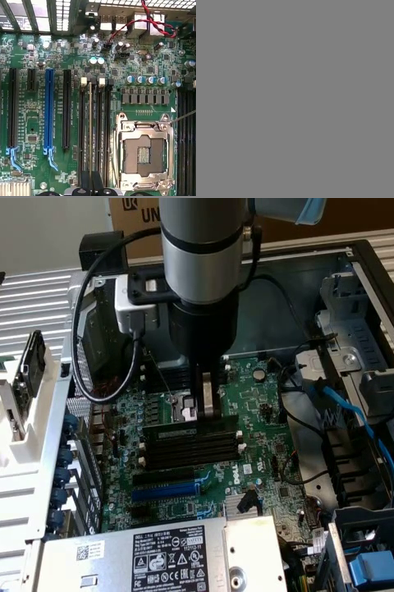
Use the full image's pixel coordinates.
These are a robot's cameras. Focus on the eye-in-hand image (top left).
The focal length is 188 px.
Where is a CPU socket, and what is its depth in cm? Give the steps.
Location: (143, 154)
Edge pixels: (113, 153), (173, 155)
Apparent size = √((173 − 113)² + (155 − 153)²) = 60 px
Real size ≈ 7.7 cm
Depth = focal length × real size / apparent size = 188 × 7.7 / 60 = 24.1 cm
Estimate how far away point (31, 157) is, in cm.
21.9
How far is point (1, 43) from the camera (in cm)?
21.9
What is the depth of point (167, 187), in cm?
22.8
